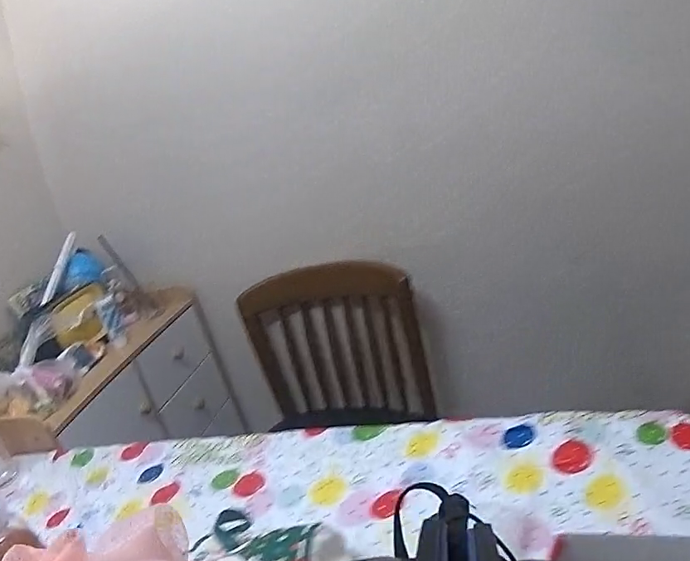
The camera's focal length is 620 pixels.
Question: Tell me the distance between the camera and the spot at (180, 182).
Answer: The spot at (180, 182) sits about 1.44 meters away.

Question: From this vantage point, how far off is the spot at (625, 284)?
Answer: Close to 1.25 meters.

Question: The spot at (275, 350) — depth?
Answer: Roughly 1.52 meters.

